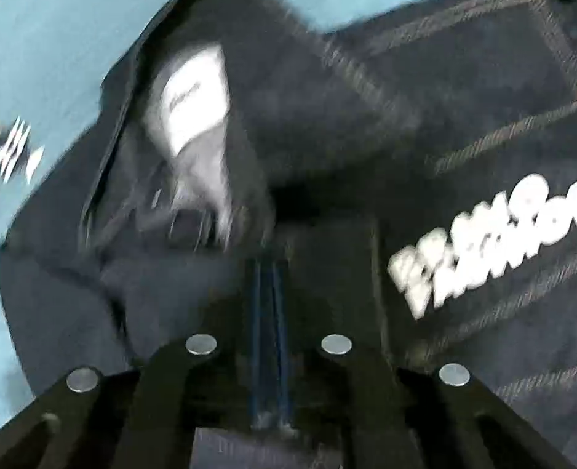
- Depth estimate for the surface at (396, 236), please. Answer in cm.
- 15.6cm
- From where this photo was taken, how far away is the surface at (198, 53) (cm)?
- 21.5cm
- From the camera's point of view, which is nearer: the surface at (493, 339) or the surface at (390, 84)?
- the surface at (493, 339)
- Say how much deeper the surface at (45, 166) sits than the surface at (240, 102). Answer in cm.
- 11.6cm
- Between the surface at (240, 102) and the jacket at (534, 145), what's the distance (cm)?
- 14.5cm
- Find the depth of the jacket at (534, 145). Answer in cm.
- 13.5cm
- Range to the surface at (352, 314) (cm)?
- 15.6cm
